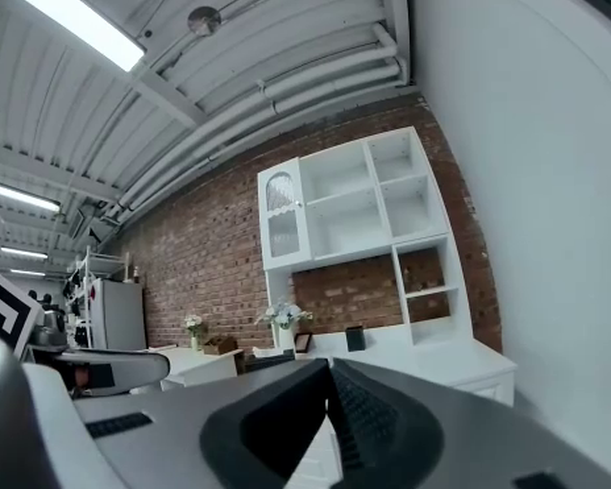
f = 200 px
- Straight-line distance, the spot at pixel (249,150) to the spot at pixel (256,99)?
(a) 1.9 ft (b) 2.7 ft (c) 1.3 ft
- (a) 1.9 ft
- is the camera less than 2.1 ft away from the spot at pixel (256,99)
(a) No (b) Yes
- (a) No
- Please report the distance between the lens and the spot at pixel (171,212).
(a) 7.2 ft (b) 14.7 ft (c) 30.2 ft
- (a) 7.2 ft
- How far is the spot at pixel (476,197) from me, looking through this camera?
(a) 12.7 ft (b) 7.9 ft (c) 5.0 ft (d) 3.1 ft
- (d) 3.1 ft
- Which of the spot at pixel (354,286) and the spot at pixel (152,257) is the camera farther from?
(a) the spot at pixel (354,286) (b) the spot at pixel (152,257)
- (b) the spot at pixel (152,257)
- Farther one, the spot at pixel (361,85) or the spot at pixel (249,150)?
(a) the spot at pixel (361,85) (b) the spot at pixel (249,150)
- (b) the spot at pixel (249,150)
